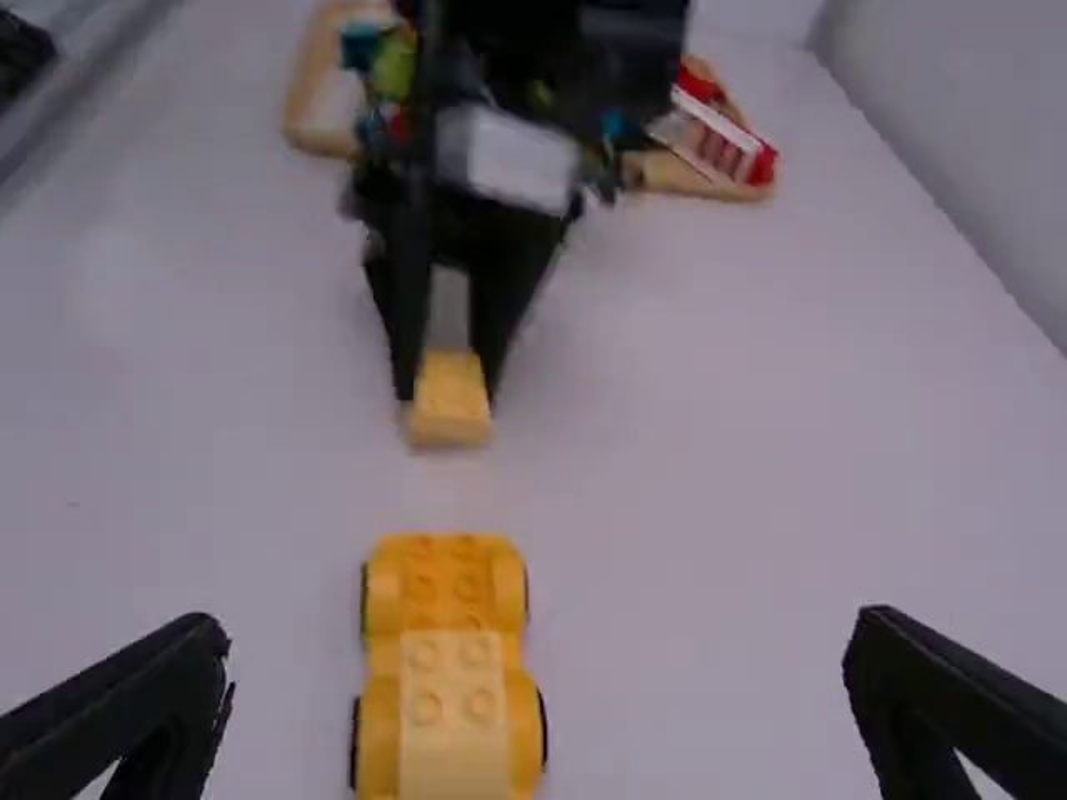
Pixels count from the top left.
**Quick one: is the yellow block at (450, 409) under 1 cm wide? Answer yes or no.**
no

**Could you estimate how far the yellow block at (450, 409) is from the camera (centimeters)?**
28.5 cm

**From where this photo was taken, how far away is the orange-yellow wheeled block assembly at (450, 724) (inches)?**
7.5 in

